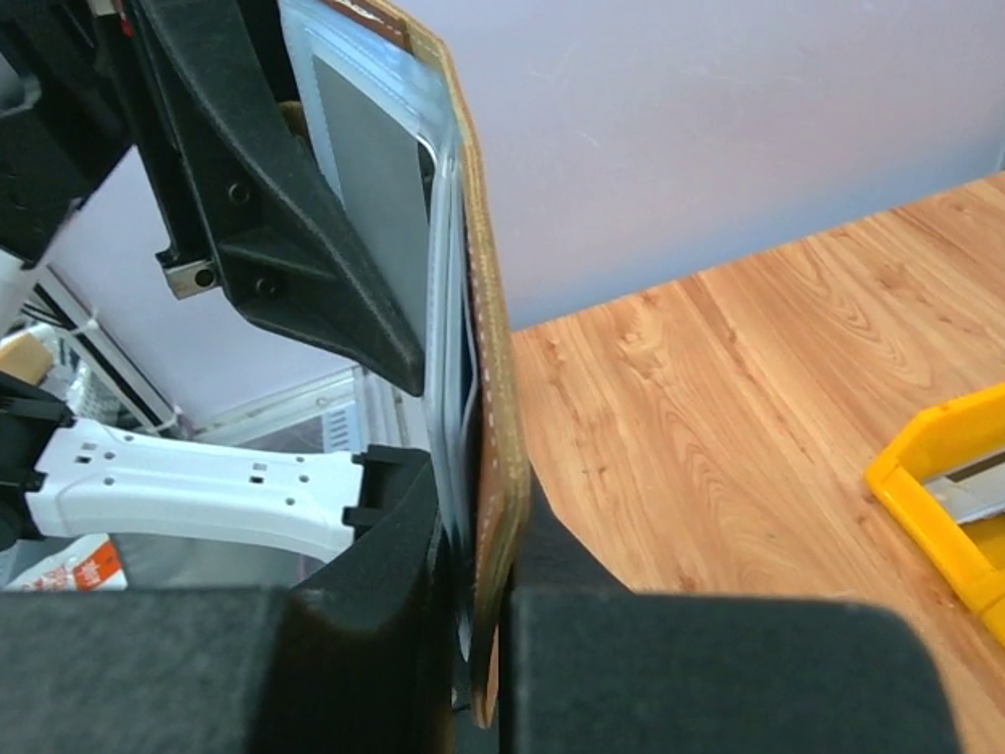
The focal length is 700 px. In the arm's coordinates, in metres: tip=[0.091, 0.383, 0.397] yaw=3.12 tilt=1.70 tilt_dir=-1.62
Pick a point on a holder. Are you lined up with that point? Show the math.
Holder: pixel (492, 401)
Spot straight below the gripper: below the image
Error right in the image ≈ 0.016 m
Error up in the image ≈ -0.037 m (measured in the arm's xy plane; from this camera angle, the point appears above the landing spot)
Image right, in the arm's axes = (cos(yaw), sin(yaw)) = (cos(3.12), sin(3.12)) = (-1.000, 0.022)
Image up, in the arm's axes = (-sin(yaw), cos(yaw)) = (-0.022, -1.000)
Move = error right × image right + error up × image up = 0.016 × (-1.000, 0.022) + (-0.037) × (-0.022, -1.000) = (-0.015, 0.037) m
Goal = tip + move = (0.091, 0.383) + (-0.015, 0.037) = (0.076, 0.420) m
Length of the move = √((-0.015)² + 0.037²) = 0.040 m
Lined up (within 0.02 m)? 0.040 ≥ 0.02, so no
